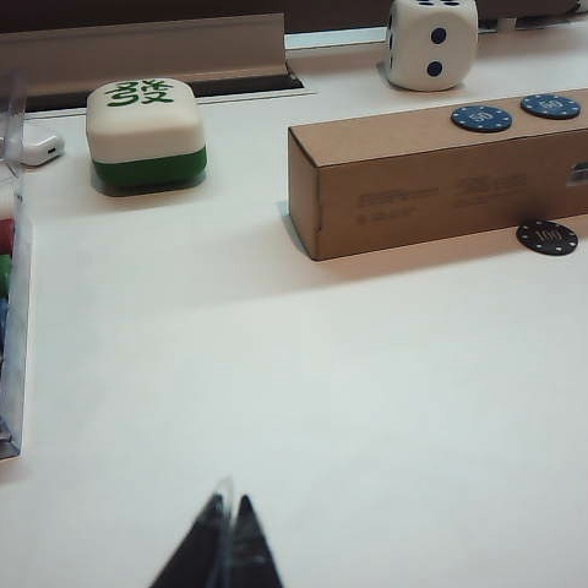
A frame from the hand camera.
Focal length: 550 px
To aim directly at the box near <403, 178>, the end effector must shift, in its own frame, down.
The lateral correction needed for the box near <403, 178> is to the right.
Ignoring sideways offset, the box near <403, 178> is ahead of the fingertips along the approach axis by 274 millimeters.
